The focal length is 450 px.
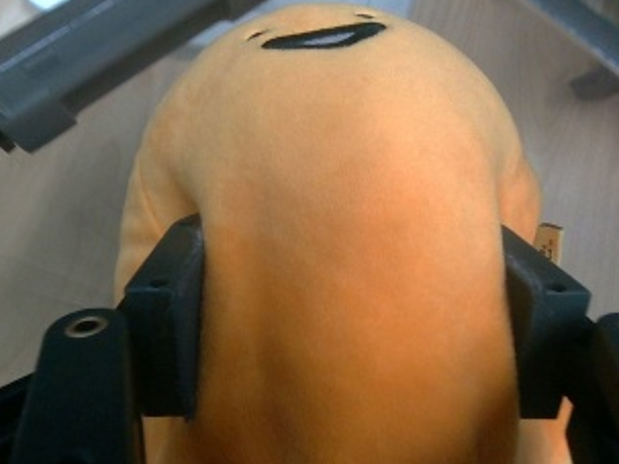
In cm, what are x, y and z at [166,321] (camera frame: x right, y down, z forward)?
(-2.3, 1.5, 7.1)

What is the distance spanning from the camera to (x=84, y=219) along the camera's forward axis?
22.9 centimetres

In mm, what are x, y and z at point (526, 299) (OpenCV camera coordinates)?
(37, 11, 77)

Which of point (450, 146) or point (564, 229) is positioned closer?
point (450, 146)

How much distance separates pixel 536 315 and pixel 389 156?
0.120ft

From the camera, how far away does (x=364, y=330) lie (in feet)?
0.249

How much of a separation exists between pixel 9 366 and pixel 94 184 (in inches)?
3.89

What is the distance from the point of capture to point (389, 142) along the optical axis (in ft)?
0.269

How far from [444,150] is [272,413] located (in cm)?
5.7

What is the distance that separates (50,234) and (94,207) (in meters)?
0.027

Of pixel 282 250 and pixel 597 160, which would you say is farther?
pixel 597 160

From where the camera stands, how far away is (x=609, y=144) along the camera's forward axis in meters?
0.240

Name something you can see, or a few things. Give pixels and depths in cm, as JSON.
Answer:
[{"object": "orange plush toy", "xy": [342, 191], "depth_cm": 8.1}]

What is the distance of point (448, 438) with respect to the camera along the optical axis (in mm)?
74

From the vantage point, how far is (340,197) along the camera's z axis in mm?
80

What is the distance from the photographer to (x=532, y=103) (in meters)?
0.248

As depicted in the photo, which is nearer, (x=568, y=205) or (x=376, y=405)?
(x=376, y=405)

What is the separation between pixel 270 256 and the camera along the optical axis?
0.083 m
